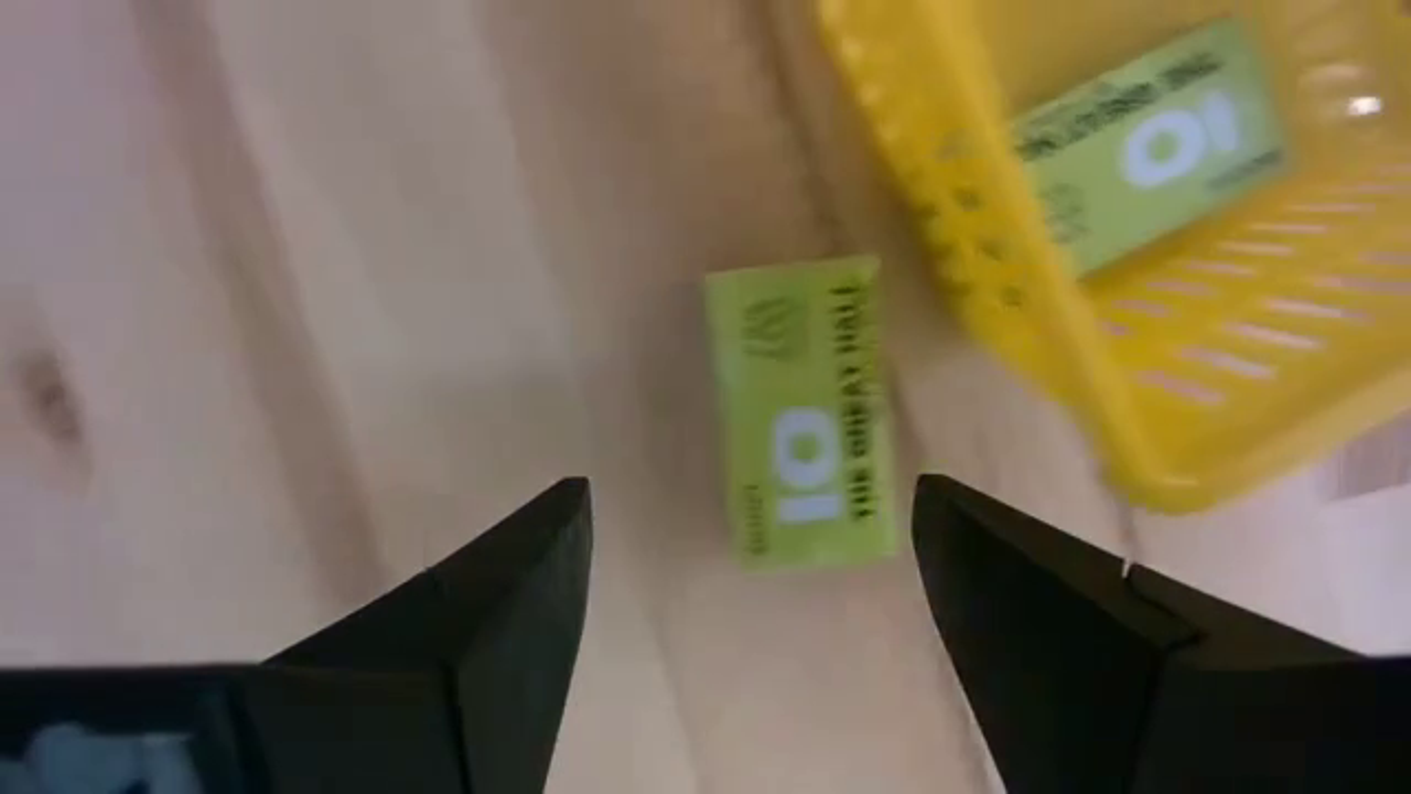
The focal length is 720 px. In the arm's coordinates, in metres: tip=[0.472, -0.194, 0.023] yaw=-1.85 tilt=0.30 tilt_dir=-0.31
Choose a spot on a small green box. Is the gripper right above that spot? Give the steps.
Small green box: at (805, 444)
Where the gripper would land: (762, 495)
Offset right in the image ≈ 0.007 m
Offset up in the image ≈ 0.008 m
Image right, in the arm's axes = (cos(yaw), sin(yaw)) = (cos(-1.85), sin(-1.85)) = (-0.276, -0.961)
Image up, in the arm's axes = (-sin(yaw), cos(yaw)) = (0.961, -0.276)
Move = offset right × image right + offset up × image up = 0.007 × (-0.276, -0.961) + 0.008 × (0.961, -0.276) = (0.006, -0.009) m
Goal = tip + move = (0.472, -0.194) + (0.006, -0.009) = (0.478, -0.203) m
Distance to move = √(0.006² + (-0.009)²) = 0.011 m
Lined up (within 0.02 m)? 0.011 < 0.02, so yes
